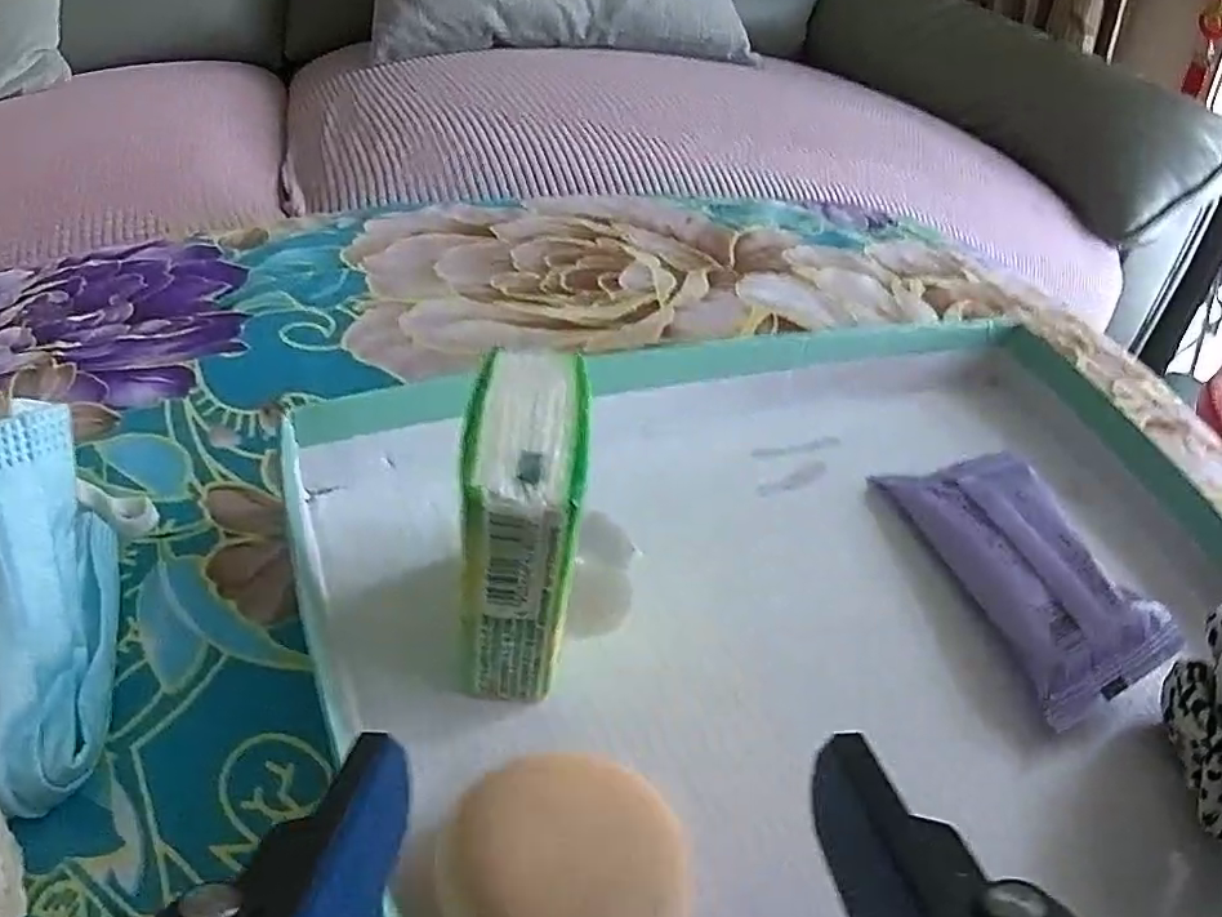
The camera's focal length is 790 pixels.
- If the arm must grab whichever item is horizontally nearer the left edge of the image, which does it take, the blue face mask or the purple packet at (1026, 582)?
[A] the purple packet
[B] the blue face mask
- B
- If this photo were printed on thin paper, held up to a light and viewed from the back, on which side would the blue face mask be: right or left?
[A] right
[B] left
- A
- Would denying that the purple packet at (1026, 582) is to the left of the upright green tissue pack be a mistake?
[A] no
[B] yes
- A
- Towing the purple packet at (1026, 582) and the blue face mask away from the lens together, is the purple packet at (1026, 582) the trailing one?
[A] yes
[B] no
- B
